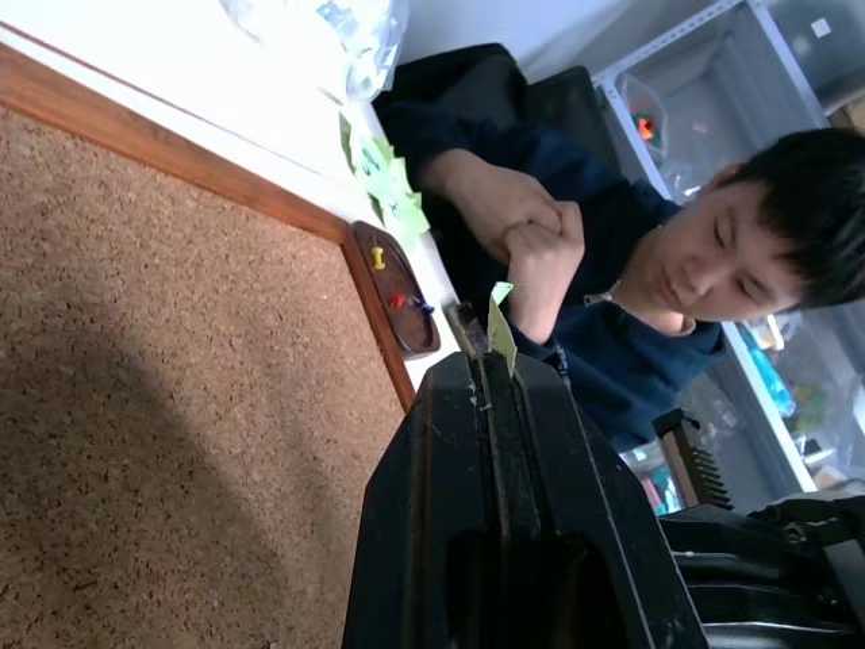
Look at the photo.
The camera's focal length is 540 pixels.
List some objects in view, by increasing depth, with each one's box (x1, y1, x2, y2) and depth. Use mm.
cork board: [0, 110, 403, 649], 142 mm
brown wooden tray: [353, 222, 441, 356], 364 mm
clear plastic bag: [220, 0, 410, 101], 395 mm

